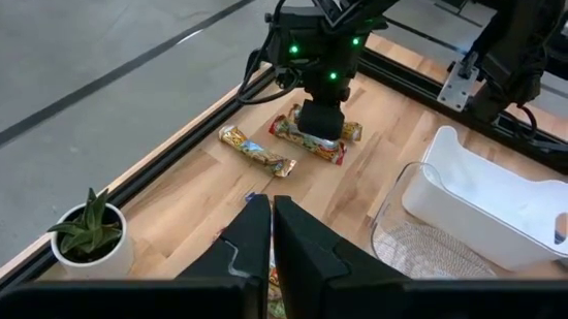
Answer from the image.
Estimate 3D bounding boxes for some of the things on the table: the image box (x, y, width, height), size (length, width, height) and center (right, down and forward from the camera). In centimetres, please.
- candy bar: [219, 126, 77, 52], [13.0, 3.2, 2.2], [-4.7, -1.3, 52.8] cm

